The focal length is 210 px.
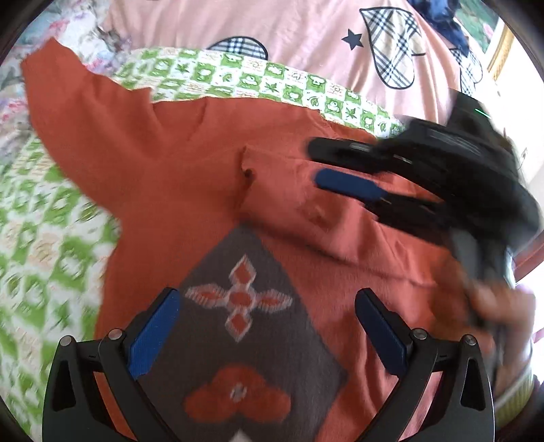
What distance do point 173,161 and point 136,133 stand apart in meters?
0.070

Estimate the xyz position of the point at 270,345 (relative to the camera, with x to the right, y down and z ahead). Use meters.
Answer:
(0.002, 0.082, 0.131)

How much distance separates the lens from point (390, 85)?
1.035 ft

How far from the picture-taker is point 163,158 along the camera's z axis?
0.170m

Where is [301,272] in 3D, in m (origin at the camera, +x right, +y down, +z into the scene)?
(0.027, 0.035, 0.165)

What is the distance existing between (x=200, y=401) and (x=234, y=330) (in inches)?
2.29

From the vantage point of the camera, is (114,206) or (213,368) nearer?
(213,368)

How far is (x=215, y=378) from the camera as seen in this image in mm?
108

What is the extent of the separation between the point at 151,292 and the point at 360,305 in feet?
0.429

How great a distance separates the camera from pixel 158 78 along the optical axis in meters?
0.246

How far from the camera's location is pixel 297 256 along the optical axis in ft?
0.554

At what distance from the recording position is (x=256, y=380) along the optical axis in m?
0.115

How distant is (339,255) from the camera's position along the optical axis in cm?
17.7

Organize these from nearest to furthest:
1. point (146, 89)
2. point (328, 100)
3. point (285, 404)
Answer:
point (285, 404), point (146, 89), point (328, 100)

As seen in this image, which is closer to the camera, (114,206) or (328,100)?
(114,206)

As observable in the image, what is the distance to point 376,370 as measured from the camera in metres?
0.138

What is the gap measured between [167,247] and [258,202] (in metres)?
0.080

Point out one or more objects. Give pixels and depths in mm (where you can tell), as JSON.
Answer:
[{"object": "green-checked sheet", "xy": [44, 238]}, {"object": "rust-orange sweater", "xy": [177, 177], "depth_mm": 161}]
